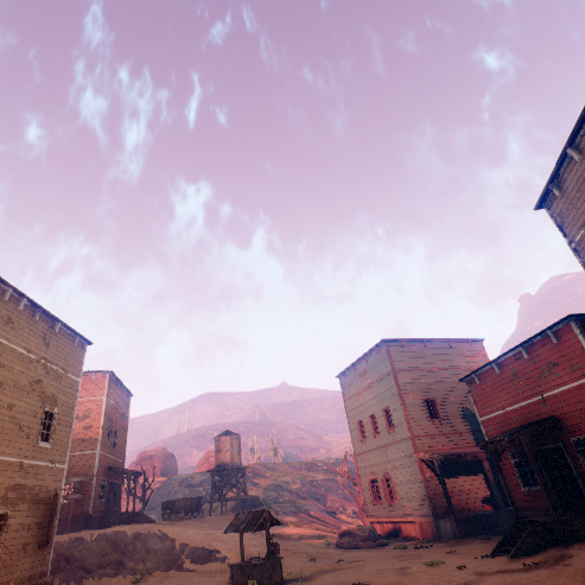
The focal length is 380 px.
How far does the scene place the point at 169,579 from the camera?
19.3 m

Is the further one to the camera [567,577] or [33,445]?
[33,445]

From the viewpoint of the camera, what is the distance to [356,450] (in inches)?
1195

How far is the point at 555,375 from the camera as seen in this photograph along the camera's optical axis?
52.1 feet

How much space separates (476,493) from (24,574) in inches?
882

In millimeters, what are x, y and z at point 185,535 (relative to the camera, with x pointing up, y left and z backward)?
(-13961, 6305, -23092)

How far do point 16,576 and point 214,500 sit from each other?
21529mm

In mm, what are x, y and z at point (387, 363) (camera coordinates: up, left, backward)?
(-4622, -6261, -26403)

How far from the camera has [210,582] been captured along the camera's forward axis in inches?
687

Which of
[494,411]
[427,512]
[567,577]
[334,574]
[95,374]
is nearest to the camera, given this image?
[567,577]

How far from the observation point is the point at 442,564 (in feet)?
47.6

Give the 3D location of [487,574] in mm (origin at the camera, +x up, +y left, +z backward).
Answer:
(-8171, -5632, -12224)

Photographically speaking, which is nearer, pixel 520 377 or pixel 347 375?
pixel 520 377

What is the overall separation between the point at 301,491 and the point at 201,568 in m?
28.0

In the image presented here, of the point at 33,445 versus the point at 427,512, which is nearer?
the point at 33,445

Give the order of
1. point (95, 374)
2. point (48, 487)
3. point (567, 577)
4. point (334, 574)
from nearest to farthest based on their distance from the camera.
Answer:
point (567, 577), point (334, 574), point (48, 487), point (95, 374)

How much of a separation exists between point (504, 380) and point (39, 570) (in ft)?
70.4

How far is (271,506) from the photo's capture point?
3938 cm

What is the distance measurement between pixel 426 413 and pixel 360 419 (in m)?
6.20

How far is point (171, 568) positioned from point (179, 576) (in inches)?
38.8

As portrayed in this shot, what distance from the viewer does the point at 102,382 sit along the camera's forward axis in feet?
104

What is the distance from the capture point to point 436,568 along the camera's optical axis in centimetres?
1387

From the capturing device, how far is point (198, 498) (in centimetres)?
3481
